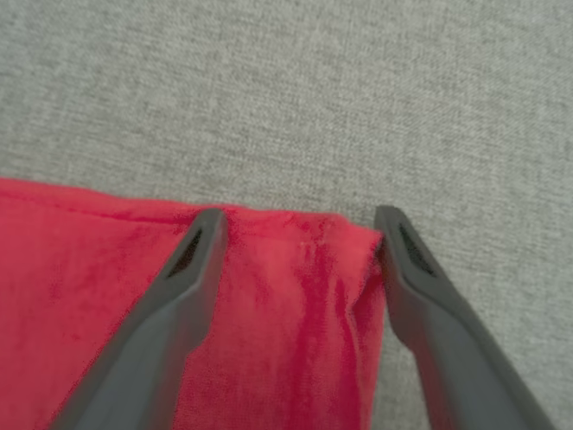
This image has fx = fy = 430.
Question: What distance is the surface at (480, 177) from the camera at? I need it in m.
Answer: Approx. 0.124m

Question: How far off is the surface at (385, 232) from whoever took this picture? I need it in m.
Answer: Approx. 0.099m

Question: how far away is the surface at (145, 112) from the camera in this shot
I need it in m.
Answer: Approx. 0.106m

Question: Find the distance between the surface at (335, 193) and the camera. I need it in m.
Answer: Approx. 0.114m

